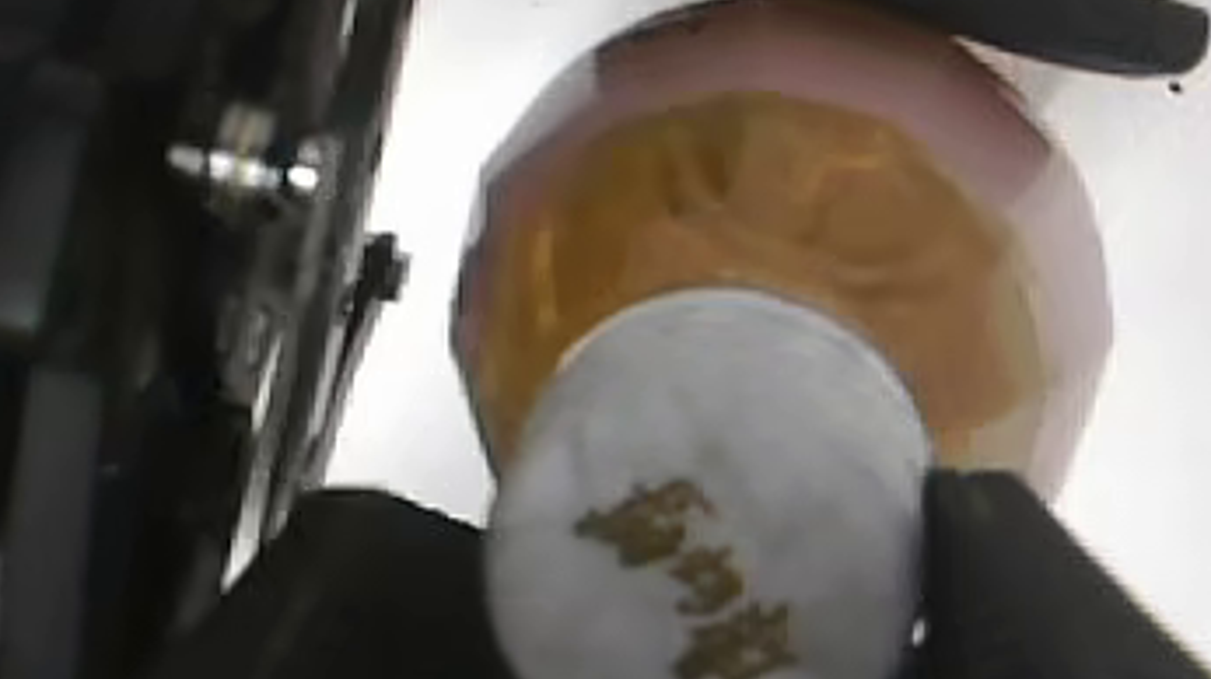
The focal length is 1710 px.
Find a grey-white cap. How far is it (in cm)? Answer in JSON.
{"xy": [712, 491], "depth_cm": 10.8}
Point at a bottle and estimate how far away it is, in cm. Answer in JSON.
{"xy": [782, 271], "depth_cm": 14.1}
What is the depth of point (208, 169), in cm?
13.2
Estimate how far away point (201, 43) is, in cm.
13.4
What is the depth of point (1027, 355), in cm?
15.2
